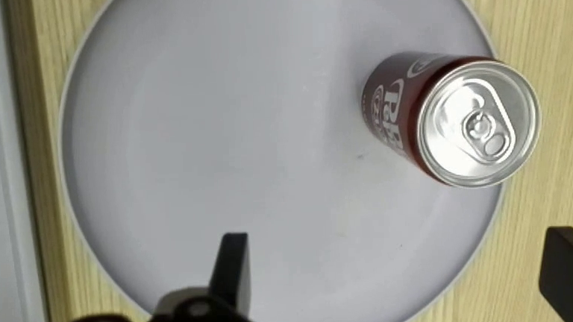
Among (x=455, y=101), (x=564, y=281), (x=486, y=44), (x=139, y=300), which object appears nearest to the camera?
(x=564, y=281)

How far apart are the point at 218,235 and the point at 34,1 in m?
0.170

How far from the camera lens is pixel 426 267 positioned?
1.160ft

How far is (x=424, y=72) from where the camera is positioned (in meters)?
0.241

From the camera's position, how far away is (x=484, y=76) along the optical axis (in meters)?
0.226

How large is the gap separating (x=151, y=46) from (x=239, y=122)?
0.065m

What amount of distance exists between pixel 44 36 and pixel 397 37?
0.202 metres

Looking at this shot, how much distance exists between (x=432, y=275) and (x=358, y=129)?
11.0cm

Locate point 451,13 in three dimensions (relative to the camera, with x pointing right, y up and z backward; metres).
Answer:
(0.095, 0.084, -0.315)

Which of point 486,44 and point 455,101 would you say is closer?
point 455,101

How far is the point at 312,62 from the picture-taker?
32.2 centimetres

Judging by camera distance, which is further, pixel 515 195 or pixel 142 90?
pixel 515 195

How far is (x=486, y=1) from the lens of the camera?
1.058 feet

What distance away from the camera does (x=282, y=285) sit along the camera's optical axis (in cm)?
35.4

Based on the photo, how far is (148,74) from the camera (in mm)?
317

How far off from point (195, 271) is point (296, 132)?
111 millimetres

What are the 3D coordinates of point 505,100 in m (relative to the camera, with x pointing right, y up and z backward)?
(0.092, 0.025, -0.228)

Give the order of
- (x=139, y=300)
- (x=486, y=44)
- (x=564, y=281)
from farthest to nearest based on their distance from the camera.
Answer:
(x=139, y=300) → (x=486, y=44) → (x=564, y=281)

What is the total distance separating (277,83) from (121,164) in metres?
0.105

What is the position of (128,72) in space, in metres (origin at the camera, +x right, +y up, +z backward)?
(-0.090, 0.050, -0.315)

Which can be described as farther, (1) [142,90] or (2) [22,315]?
(2) [22,315]

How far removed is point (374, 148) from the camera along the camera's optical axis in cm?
33.6

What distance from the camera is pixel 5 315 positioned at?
34.7 cm
